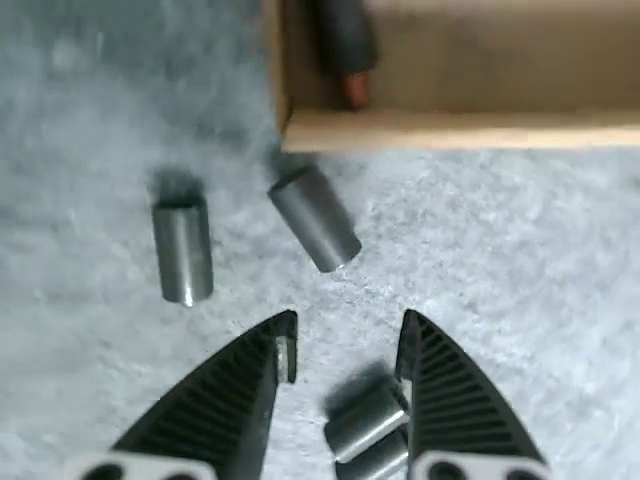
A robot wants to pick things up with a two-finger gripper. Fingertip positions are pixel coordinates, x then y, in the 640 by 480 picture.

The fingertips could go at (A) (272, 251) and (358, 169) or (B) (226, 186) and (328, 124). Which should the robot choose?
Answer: A

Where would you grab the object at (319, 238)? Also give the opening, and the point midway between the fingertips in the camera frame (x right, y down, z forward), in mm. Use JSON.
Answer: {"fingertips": [[267, 244], [364, 186]], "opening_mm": 40, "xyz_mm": [-6, -8, 158]}

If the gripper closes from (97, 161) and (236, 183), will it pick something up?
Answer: No

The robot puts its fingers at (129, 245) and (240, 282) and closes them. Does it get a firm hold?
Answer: Yes

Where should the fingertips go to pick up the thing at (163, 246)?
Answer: [[130, 249], [242, 246]]

